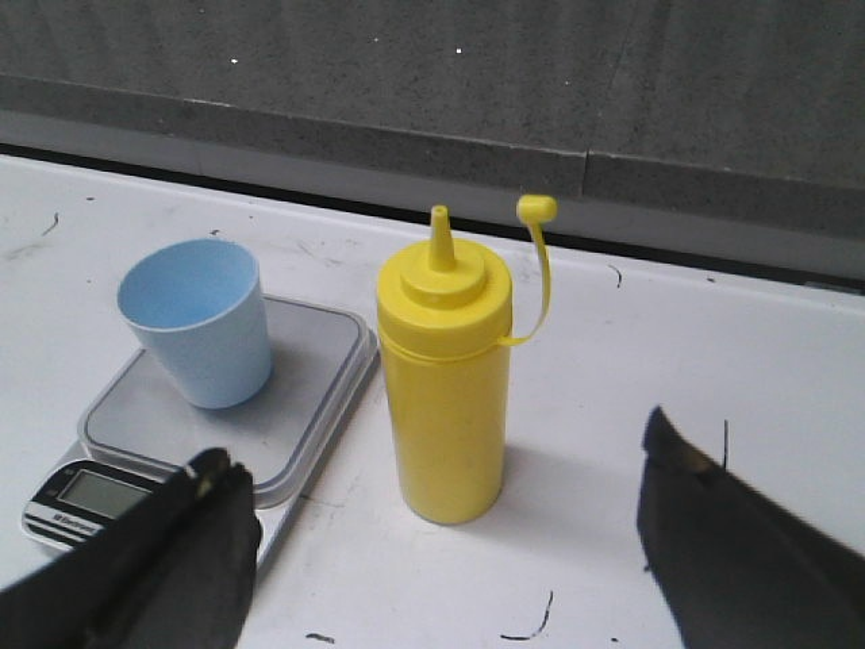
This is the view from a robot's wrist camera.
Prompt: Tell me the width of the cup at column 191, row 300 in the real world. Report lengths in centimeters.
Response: 7 cm.

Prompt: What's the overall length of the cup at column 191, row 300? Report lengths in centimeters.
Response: 10 cm.

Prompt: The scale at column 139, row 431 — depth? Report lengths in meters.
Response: 0.40 m.

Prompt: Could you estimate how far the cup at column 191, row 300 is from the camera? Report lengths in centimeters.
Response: 40 cm.

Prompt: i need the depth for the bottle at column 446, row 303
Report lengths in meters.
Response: 0.28 m.

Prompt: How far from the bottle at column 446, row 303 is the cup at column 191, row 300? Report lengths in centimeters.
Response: 19 cm.

